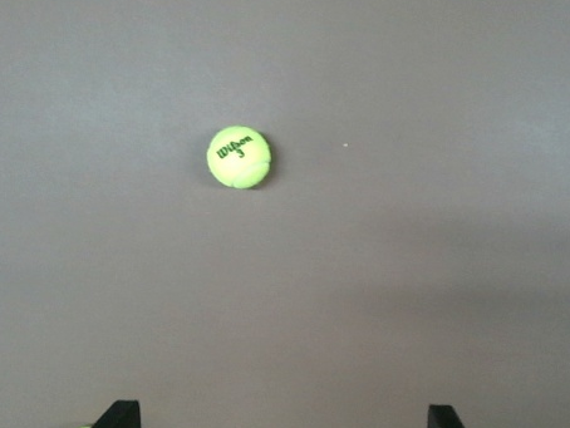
The spot at pixel (338, 423) appears at a camera distance of 61 centimeters.
The distance between the lens and the spot at pixel (489, 406) is 60 centimeters.
The distance between the lens and the spot at pixel (241, 315) is 61 centimeters.
